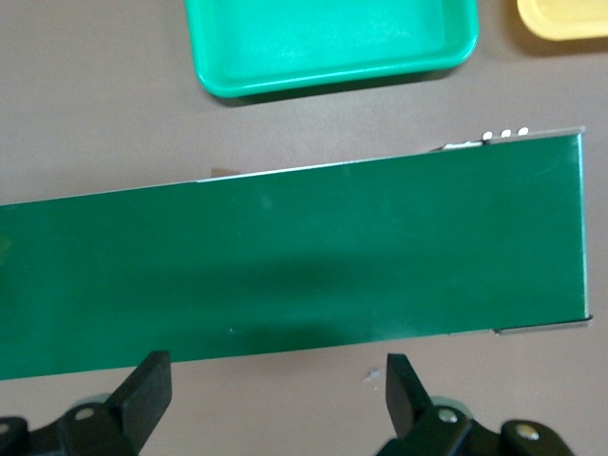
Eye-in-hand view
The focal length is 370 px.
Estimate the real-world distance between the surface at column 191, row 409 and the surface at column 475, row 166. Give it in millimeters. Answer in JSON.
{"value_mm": 367}
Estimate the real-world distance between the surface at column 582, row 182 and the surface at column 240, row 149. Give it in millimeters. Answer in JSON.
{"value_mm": 295}
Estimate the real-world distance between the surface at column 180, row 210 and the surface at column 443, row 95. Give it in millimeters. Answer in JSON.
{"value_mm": 263}
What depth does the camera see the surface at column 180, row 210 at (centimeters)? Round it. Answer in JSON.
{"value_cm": 30}
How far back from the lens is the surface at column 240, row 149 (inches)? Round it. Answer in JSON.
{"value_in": 14}
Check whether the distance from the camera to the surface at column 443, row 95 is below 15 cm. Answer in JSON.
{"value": false}
